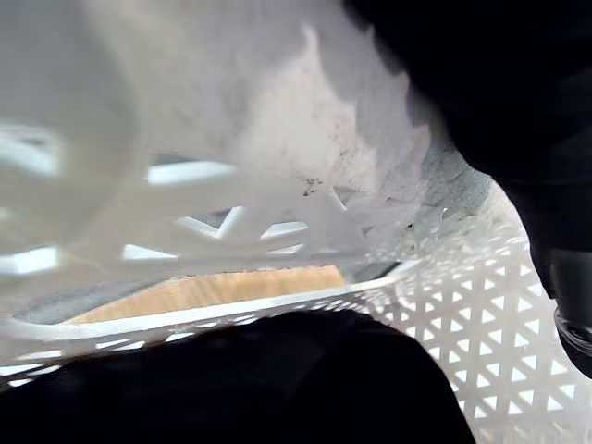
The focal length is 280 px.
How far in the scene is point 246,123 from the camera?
6.3 cm

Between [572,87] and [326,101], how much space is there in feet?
0.18

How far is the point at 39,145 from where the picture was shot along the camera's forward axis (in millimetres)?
50

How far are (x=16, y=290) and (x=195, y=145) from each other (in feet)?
0.22

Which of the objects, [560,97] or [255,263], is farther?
[255,263]

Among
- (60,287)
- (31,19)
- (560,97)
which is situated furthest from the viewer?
(60,287)

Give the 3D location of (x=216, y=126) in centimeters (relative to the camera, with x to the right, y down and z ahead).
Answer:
(-1.9, -2.3, 6.1)

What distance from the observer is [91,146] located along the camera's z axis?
54 mm

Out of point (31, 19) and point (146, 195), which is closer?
point (31, 19)

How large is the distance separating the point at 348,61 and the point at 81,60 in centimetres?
4.9

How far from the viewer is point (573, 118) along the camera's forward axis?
0.06 m

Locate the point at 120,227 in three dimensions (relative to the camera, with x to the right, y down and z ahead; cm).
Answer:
(-4.8, -0.1, 7.5)

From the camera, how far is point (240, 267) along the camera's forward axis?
104 millimetres

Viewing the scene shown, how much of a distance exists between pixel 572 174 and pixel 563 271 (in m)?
0.03

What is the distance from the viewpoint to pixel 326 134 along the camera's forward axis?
0.08 meters

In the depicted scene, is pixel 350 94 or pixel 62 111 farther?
pixel 350 94

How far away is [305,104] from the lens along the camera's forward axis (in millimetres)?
67

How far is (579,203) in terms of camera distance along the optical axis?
60mm

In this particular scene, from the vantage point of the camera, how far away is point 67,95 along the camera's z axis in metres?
0.04

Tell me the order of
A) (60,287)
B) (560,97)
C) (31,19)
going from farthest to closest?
(60,287) > (560,97) > (31,19)

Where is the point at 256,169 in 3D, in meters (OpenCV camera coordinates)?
(-0.012, -0.016, 0.074)
